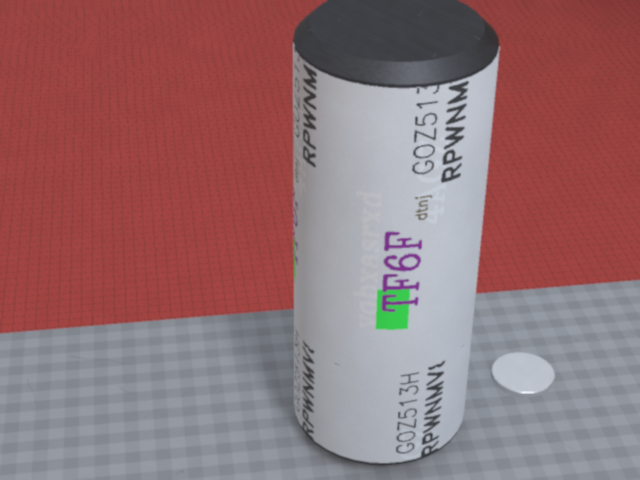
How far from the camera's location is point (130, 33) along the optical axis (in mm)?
2141

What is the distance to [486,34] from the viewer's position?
1.049ft

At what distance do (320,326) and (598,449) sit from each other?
3.91 inches

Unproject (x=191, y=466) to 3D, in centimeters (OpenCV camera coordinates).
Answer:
(-3.9, 6.8, 37.9)

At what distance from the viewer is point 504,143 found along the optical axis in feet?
6.043

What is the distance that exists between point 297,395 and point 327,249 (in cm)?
6.5

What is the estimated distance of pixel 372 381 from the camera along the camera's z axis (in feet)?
1.170

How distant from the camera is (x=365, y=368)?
0.355 m

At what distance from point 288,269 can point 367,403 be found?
1.215 metres

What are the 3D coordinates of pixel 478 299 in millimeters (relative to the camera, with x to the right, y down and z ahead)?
(56, 21, 450)

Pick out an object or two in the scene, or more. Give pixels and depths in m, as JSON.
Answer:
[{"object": "can", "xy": [388, 220], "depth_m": 0.326}]

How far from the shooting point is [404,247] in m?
0.331

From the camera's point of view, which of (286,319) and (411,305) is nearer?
(411,305)

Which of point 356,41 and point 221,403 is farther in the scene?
point 221,403

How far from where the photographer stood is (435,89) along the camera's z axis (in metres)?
0.306

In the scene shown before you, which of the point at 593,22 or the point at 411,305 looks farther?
the point at 593,22

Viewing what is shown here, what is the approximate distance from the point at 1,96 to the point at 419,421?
1.687 meters

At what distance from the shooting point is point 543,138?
6.087ft
